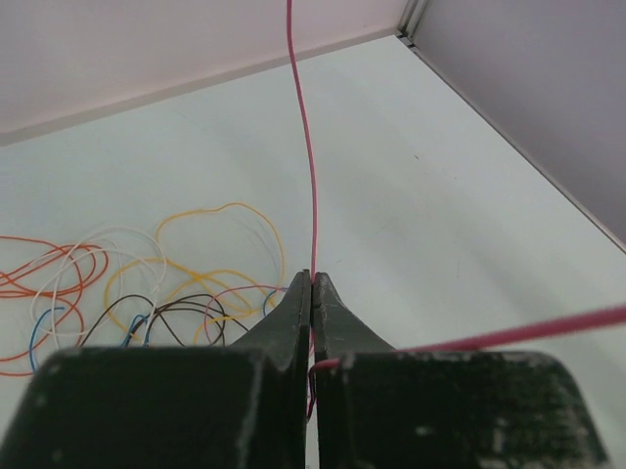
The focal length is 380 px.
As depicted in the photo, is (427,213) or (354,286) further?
(427,213)

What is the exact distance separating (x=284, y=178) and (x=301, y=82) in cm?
18.8

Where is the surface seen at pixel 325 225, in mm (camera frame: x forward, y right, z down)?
(456, 11, -15)

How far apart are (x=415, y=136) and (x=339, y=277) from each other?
0.27 metres

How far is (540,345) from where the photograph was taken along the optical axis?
44.1 cm

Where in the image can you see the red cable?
(314,196)

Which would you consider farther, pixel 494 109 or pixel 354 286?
pixel 494 109

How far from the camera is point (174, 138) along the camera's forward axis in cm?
47.2

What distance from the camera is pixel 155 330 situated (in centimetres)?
35.7

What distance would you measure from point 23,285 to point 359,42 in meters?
0.62

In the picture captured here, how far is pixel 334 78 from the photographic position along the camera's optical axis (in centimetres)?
59.6

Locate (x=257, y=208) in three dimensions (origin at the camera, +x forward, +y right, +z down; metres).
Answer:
(0.448, -0.069, -0.034)

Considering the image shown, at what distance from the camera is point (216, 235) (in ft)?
1.38

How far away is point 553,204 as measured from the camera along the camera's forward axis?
564mm

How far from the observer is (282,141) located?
507mm

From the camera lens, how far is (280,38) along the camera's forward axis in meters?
0.58

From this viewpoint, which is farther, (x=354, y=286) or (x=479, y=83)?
(x=479, y=83)

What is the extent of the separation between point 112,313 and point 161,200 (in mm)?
133
